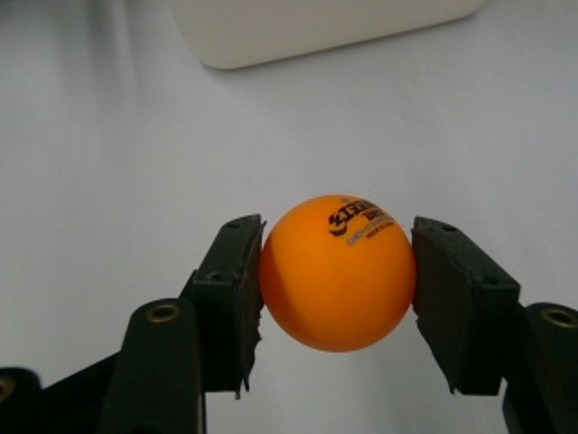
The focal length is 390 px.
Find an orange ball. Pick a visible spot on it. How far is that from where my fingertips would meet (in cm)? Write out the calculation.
Where the fingertips would meet: at (328, 239), depth ≈ 11.2 cm
Orange ball: at (336, 255), depth ≈ 7.4 cm
Forward = object depth − fingertip depth = 7.4 − 11.2 = -3.8 cm
Right of the fingertips ≈ -0.1 cm
Down from the fingertips ≈ 0.1 cm
Total distance = √(forward² + right² + down²) = √((-3.8)² + (-0.1)² + 0.1²) = 3.8 cm
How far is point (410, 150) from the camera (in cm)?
27.3
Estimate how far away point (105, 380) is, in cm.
6.3
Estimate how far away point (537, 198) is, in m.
0.261
